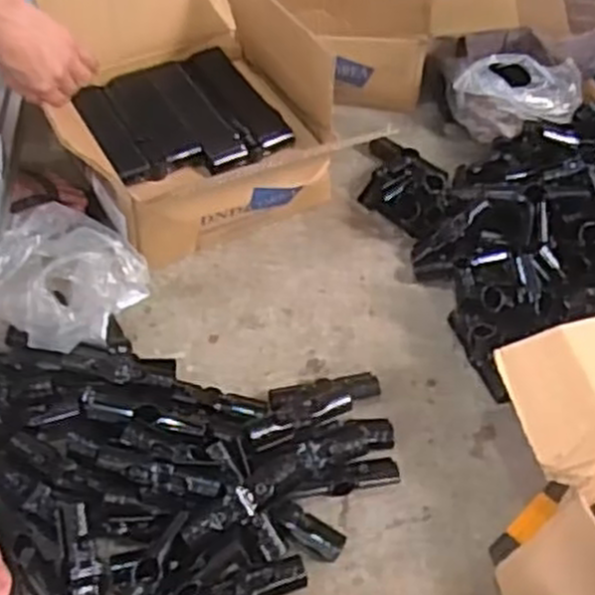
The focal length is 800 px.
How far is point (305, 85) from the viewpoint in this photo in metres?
1.098

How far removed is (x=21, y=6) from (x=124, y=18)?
0.335 meters

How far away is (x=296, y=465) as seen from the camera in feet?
2.787

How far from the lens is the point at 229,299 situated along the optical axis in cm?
104.9

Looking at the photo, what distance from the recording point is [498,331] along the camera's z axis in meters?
0.952

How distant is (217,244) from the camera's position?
1112mm

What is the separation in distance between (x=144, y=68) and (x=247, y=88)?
0.161 m

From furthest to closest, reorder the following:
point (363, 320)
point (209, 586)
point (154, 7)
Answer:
point (154, 7), point (363, 320), point (209, 586)

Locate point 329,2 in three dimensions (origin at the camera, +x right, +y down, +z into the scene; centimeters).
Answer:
(5.0, -46.1, 122.2)

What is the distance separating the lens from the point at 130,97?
46.58 inches

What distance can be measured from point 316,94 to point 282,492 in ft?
1.768

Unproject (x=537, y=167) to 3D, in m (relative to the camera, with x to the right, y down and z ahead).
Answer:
(0.329, -0.178, 1.090)

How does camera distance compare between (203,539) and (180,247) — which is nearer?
(203,539)

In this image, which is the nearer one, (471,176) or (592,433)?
(592,433)

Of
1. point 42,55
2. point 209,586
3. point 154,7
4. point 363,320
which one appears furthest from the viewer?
point 154,7

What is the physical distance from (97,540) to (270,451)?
0.649ft

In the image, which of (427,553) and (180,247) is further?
(180,247)

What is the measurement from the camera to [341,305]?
106.1 cm

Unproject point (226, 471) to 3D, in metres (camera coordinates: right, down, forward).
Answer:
(-0.074, 0.180, 0.835)

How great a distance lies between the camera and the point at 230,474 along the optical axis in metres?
0.830

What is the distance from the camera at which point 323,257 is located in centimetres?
111.9

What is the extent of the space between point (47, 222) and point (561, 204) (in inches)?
26.59

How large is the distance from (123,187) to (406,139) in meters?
0.527
